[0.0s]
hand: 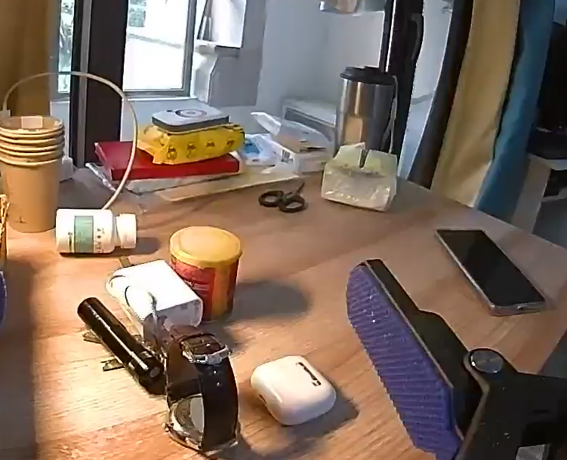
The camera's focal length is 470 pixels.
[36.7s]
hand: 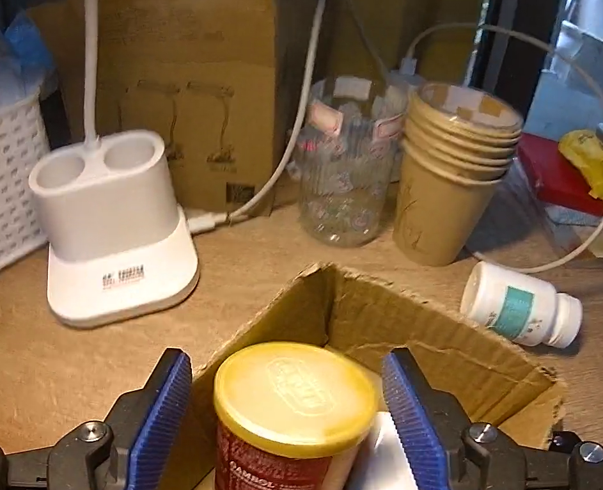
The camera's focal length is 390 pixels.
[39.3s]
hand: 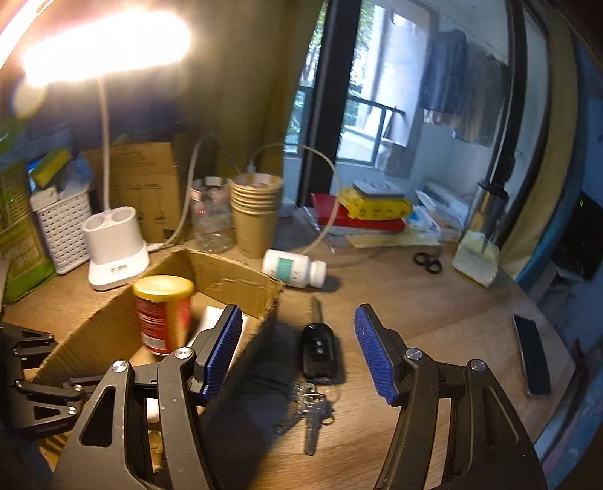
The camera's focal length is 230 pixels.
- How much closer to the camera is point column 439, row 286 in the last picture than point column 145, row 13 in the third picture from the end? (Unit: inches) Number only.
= 75.8
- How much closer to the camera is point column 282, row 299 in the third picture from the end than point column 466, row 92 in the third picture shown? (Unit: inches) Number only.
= 18.3
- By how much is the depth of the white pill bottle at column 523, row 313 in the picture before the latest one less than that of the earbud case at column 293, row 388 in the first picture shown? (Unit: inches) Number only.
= 3.4
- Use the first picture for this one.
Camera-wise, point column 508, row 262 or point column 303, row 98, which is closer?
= point column 508, row 262
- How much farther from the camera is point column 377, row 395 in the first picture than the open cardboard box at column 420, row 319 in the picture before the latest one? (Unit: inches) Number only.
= 6.0
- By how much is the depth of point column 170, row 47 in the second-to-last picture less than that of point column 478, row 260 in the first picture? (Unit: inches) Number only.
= 11.4
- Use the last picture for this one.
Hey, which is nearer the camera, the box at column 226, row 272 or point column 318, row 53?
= box at column 226, row 272
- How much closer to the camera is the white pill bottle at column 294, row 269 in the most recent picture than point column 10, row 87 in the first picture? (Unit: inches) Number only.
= 8.5
